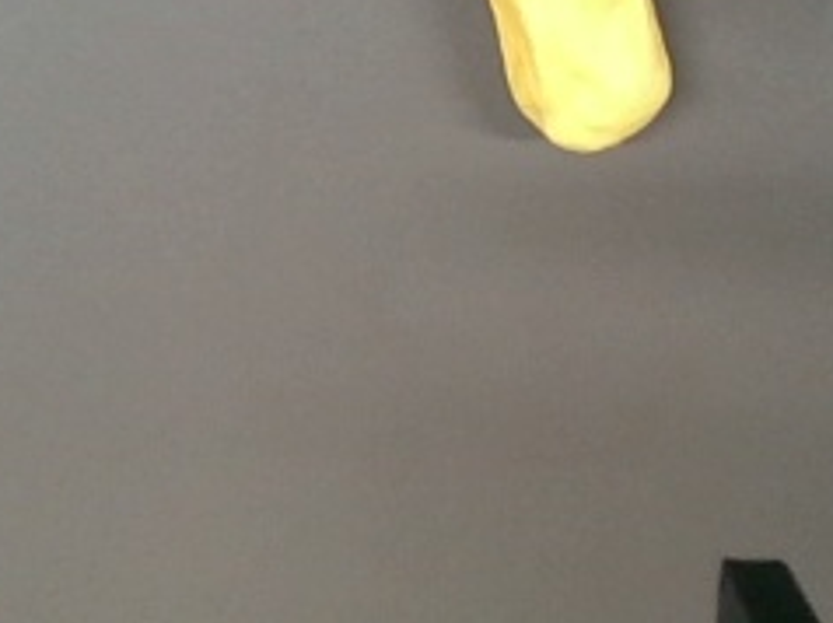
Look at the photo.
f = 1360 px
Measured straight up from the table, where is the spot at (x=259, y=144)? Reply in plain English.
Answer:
Its height is 0 millimetres.
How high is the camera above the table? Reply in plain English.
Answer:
It's 511 millimetres up.
